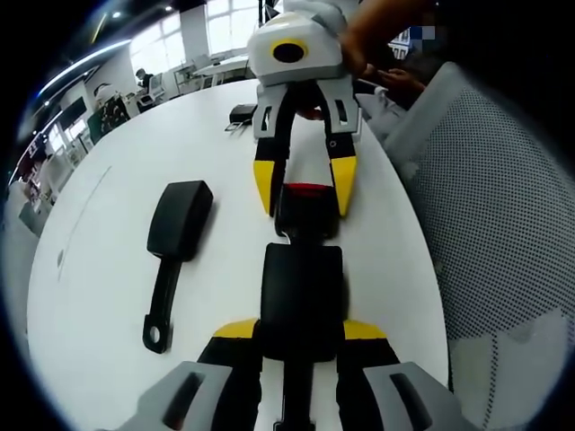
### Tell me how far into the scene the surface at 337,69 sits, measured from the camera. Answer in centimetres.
About 11.4 centimetres

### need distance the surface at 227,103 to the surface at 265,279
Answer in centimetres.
About 43.0 centimetres

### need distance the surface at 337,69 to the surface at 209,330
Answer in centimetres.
About 23.0 centimetres

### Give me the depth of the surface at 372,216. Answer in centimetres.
About 17.2 centimetres

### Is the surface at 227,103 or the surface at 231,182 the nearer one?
The surface at 231,182

